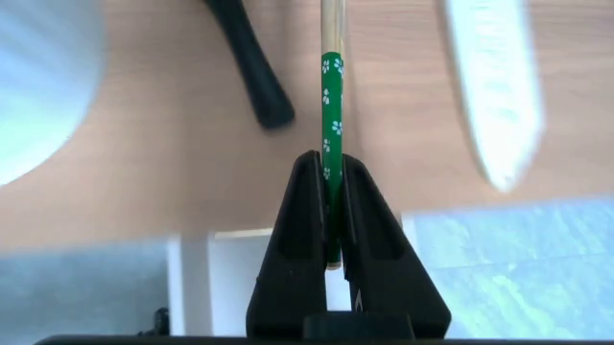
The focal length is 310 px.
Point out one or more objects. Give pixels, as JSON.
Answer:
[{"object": "green chopstick", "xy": [330, 96]}]

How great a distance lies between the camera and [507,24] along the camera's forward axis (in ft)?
0.754

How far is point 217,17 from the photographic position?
21.0 cm

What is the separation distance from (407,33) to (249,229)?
17.8 centimetres

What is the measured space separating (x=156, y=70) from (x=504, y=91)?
0.241 meters

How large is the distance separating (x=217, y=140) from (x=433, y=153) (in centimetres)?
14.4

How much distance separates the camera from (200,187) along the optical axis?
0.200 meters

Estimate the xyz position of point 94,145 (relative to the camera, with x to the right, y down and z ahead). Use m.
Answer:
(-0.137, -0.018, 0.202)

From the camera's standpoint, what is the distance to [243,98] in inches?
8.34

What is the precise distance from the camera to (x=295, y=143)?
0.208 m

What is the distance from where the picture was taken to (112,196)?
197 mm

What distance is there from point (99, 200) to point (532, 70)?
310 mm

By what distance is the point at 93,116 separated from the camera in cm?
20.5

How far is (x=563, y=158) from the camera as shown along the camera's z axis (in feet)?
0.708

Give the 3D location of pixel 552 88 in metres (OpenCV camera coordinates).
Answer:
(0.178, -0.061, 0.226)
